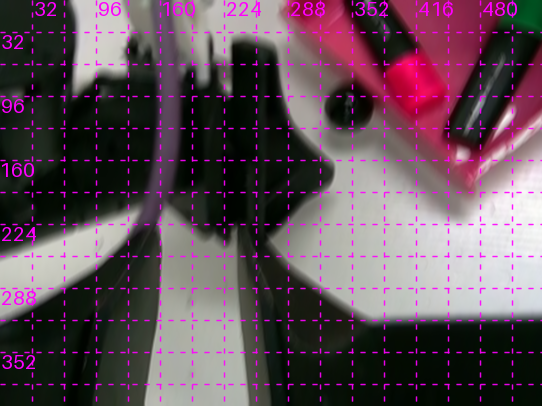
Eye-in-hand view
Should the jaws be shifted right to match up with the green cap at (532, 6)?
yep
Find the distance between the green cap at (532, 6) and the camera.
It's 28.4cm away.
